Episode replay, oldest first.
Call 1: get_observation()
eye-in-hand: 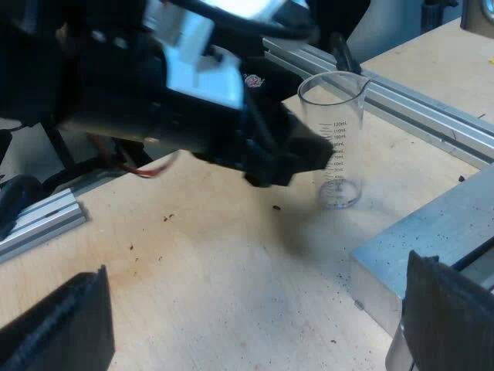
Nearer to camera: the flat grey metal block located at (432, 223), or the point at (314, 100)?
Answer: The flat grey metal block located at (432, 223), it seems.
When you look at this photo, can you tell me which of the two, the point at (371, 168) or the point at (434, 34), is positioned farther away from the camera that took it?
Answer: The point at (434, 34) is deeper.
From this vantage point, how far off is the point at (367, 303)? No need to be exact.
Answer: It's about 336 mm away.
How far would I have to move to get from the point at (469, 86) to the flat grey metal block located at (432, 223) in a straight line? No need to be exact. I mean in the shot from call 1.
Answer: Just about 278 mm.
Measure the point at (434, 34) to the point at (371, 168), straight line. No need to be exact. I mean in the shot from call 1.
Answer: Around 298 mm, point to point.
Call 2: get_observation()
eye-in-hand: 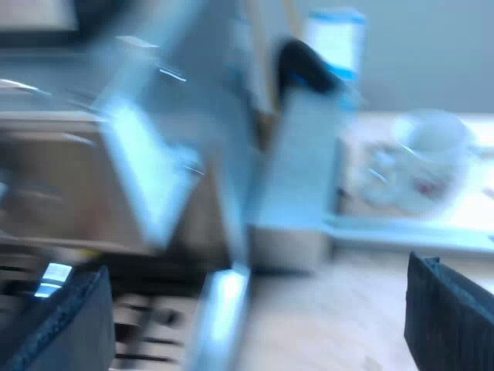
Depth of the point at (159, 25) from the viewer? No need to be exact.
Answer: I'd say 261 mm.
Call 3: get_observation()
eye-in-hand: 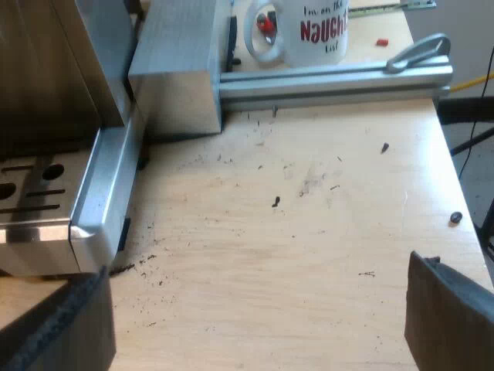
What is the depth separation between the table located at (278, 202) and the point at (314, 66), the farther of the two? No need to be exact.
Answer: Roughly 111 mm.
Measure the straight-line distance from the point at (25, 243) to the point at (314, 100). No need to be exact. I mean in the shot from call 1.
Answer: Approximately 307 mm.
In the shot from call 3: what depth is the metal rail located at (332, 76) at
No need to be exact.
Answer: Estimated at 484 mm.
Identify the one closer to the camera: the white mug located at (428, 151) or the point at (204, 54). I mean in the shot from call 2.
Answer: Looks like the point at (204, 54).
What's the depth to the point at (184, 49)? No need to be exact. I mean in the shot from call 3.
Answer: Somewhere near 456 mm.
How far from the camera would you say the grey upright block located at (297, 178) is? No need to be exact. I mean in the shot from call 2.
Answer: About 502 mm.
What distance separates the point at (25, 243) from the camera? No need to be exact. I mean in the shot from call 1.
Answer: Maybe 461 mm.
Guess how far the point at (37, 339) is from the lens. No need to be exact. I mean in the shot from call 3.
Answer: 71 mm or so.
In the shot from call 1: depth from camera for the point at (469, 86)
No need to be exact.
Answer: Close to 540 mm.
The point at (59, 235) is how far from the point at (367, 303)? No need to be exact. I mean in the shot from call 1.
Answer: roughly 310 mm
